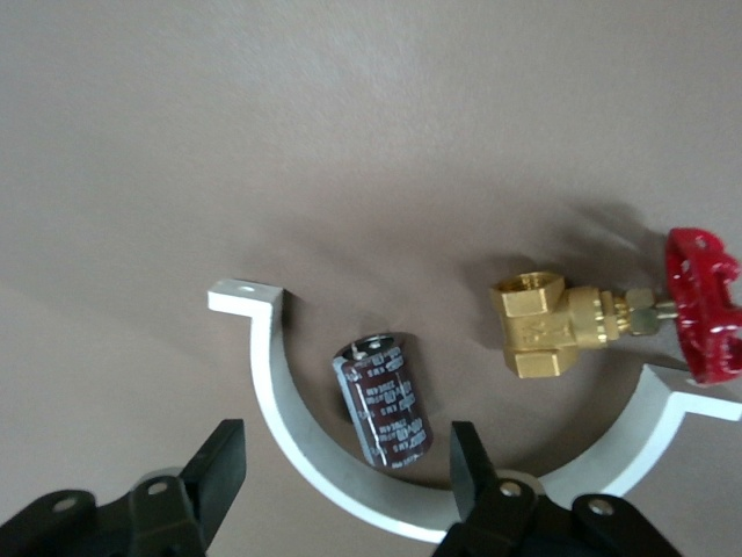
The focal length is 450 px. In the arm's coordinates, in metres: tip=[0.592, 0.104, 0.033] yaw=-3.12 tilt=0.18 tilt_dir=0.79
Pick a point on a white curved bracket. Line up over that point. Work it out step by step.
White curved bracket: at (290, 440)
Going straight down, the gripper lands at: (353, 433)
Error right in the image ≈ -0.027 m
Error up in the image ≈ -0.006 m
Image right, in the arm's axes = (cos(yaw), sin(yaw)) = (cos(-3.12), sin(-3.12)) = (-1.000, -0.022)
Image up, in the arm's axes = (-sin(yaw), cos(yaw)) = (0.022, -1.000)
Move = error right * image right + error up * image up = -0.027 * (-1.000, -0.022) + (-0.006) * (0.022, -1.000) = (0.027, 0.007) m
New position = tip + move = (0.592, 0.104) + (0.027, 0.007) = (0.619, 0.111) m
Distance to move = sqrt(0.027^2 + 0.007^2) = 0.028 m
Lined up before the move (within 0.02 m)? 0.028 >= 0.02, so no
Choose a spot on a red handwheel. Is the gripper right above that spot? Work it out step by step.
Red handwheel: at (692, 304)
Going straight down, the gripper lands at: (353, 433)
Error right in the image ≈ 0.111 m
Error up in the image ≈ 0.058 m
Image right, in the arm's axes = (cos(yaw), sin(yaw)) = (cos(-3.12), sin(-3.12)) = (-1.000, -0.022)
Image up, in the arm's axes = (-sin(yaw), cos(yaw)) = (0.022, -1.000)
Move = error right * image right + error up * image up = 0.111 * (-1.000, -0.022) + 0.058 * (0.022, -1.000) = (-0.110, -0.060) m
New position = tip + move = (0.592, 0.104) + (-0.110, -0.060) = (0.482, 0.044) m
Distance to move = sqrt((-0.110)^2 + (-0.060)^2) = 0.125 m
Lined up (within 0.02 m)? 0.125 >= 0.02, so no
